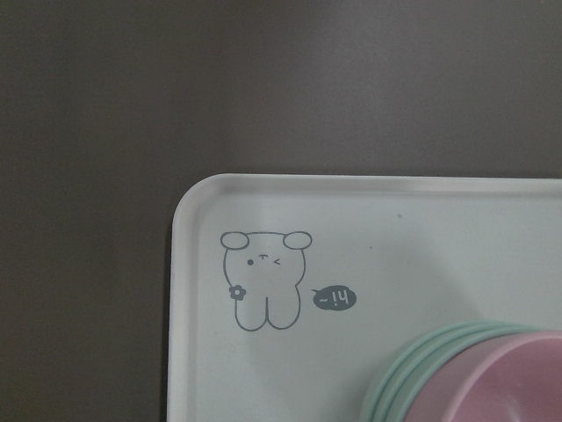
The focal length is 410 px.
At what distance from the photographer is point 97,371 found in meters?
0.242

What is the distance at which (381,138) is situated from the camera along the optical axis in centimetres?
28.8

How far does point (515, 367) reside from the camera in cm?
21.9

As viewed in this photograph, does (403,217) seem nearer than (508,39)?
Yes

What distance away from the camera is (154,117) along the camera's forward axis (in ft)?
0.893

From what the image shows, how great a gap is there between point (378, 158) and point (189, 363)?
183 mm

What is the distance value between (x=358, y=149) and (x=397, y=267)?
85 mm

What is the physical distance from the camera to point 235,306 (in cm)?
25.7

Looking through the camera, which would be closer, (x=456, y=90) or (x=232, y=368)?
(x=232, y=368)

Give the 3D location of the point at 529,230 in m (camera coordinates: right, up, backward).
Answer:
(0.175, -0.012, -0.288)

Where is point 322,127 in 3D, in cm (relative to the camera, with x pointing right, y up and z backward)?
(2.9, 6.0, -28.4)

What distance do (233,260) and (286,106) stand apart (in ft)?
0.368

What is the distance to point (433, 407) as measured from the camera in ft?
0.546

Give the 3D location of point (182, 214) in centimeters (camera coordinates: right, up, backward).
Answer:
(-6.2, -0.1, -25.5)

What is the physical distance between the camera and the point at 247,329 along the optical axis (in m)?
0.255

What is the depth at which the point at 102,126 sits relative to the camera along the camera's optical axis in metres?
0.267

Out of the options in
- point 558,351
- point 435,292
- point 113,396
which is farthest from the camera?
point 435,292

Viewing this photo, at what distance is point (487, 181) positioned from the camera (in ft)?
0.942

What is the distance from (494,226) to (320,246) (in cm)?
12.5

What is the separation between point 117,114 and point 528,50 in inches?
12.15

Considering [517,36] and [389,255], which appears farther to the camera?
[517,36]

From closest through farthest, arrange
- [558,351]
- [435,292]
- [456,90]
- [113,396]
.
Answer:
1. [558,351]
2. [113,396]
3. [435,292]
4. [456,90]

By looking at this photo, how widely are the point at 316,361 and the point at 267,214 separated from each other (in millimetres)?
99
